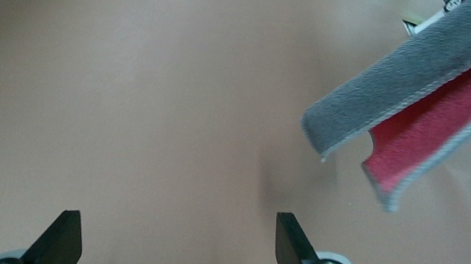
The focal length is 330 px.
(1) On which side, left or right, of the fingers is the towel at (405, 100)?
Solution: right
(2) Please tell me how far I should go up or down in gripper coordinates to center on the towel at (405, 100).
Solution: up 49 mm
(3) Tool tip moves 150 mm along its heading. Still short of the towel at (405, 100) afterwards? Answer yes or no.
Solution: no
